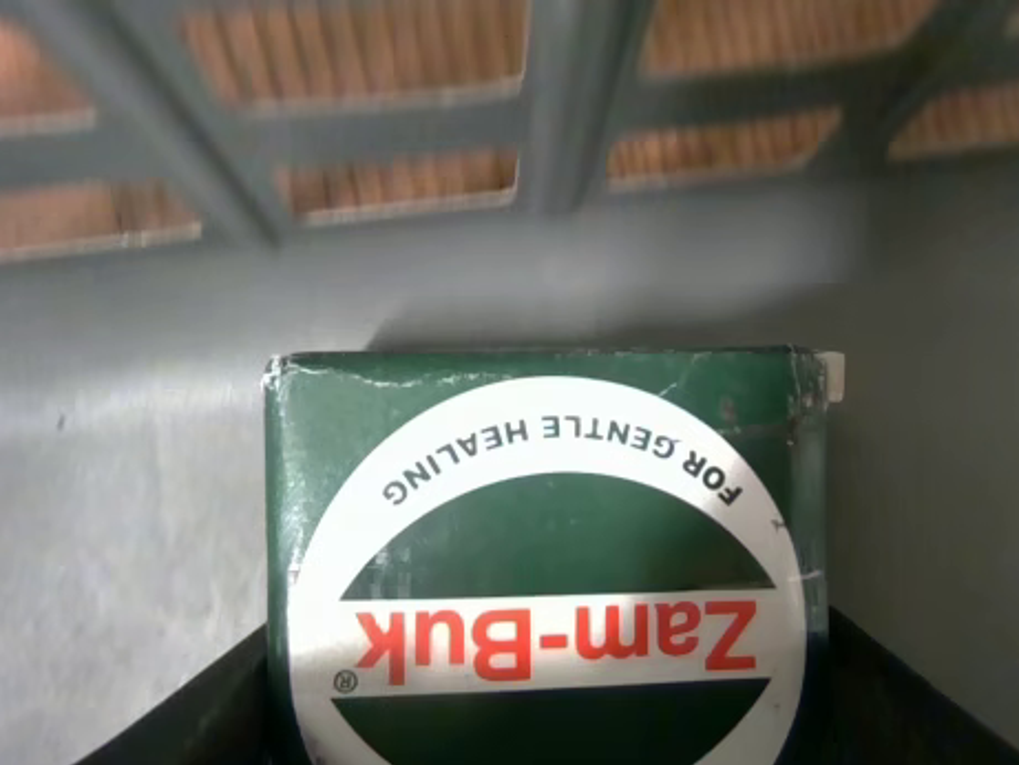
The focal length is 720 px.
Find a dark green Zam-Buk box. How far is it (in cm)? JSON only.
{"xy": [547, 509], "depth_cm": 7.2}
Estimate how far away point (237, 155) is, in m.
0.072
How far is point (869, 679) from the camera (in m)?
0.073
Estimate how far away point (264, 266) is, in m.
0.096
